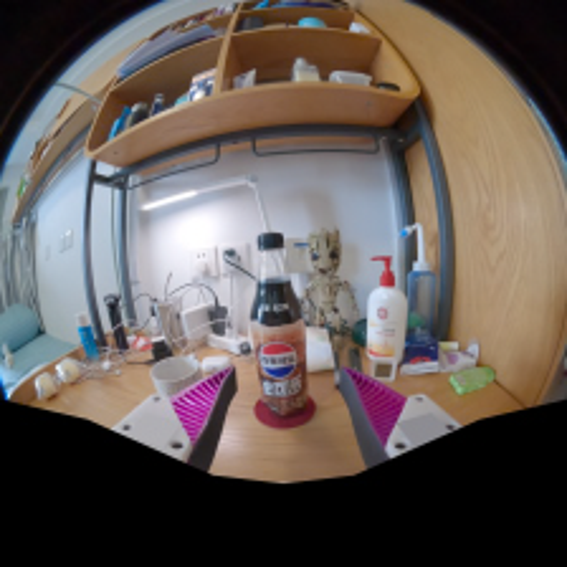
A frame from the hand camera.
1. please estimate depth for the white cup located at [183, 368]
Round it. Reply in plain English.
I'd estimate 32 centimetres.
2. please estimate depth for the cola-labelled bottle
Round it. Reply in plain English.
I'd estimate 23 centimetres.
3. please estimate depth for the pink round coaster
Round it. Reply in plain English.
I'd estimate 28 centimetres.
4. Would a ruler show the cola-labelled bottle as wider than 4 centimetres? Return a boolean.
True
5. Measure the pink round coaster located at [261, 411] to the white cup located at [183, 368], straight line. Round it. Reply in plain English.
Straight line: 15 centimetres.
